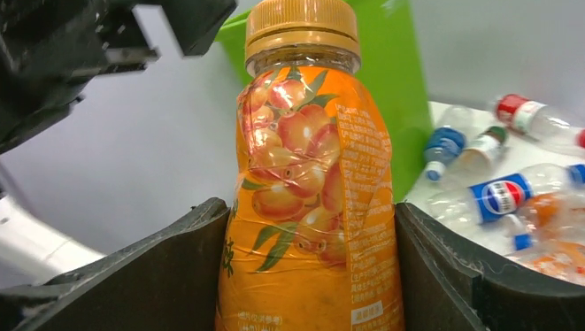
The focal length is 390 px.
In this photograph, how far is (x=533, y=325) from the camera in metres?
0.051

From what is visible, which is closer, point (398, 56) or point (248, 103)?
point (248, 103)

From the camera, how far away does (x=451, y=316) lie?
0.083 m

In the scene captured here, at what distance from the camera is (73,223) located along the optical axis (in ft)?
2.533

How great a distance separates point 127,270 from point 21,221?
546 mm

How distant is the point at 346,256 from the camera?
0.324 ft

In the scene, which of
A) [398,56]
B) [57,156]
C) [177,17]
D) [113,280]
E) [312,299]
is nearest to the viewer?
[113,280]

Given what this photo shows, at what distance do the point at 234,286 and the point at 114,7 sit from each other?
0.272m

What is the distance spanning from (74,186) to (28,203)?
0.257 ft

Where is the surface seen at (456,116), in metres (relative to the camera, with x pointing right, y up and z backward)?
(0.331, 0.099, -0.751)

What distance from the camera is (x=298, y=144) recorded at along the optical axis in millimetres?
103

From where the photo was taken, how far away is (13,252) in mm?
514

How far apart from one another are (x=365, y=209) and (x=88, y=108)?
0.746 metres

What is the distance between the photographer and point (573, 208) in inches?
17.77

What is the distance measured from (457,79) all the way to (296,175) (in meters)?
0.874

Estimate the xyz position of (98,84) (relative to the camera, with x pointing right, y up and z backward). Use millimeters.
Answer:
(-353, 149, -724)

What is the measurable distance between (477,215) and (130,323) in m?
0.546

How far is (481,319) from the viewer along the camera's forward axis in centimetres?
6.8

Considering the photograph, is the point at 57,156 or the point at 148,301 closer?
the point at 148,301

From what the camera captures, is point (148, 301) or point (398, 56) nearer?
point (148, 301)

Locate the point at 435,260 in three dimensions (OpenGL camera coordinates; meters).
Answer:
(0.036, -0.024, -0.093)

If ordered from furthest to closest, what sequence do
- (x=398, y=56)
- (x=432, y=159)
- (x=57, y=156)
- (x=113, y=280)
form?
(x=57, y=156)
(x=432, y=159)
(x=398, y=56)
(x=113, y=280)

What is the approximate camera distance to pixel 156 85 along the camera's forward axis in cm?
76.7
